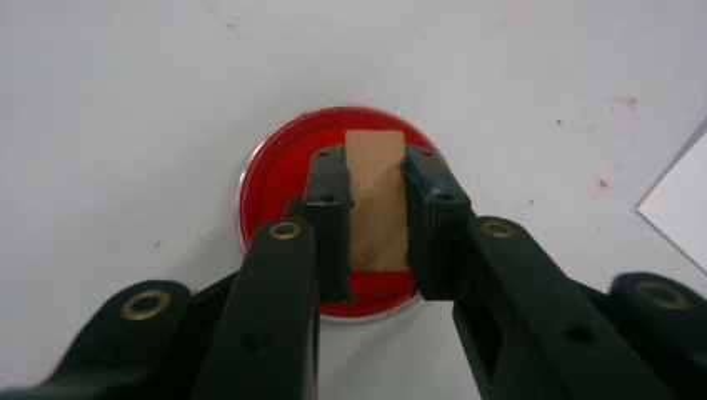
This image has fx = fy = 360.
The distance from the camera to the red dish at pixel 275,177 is 12.9 cm.
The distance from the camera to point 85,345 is 5.2 cm.
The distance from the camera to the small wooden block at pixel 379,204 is 9.5 cm.
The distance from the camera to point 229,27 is 15.7 cm.
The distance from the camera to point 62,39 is 15.0 cm.
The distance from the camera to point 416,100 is 15.5 cm.
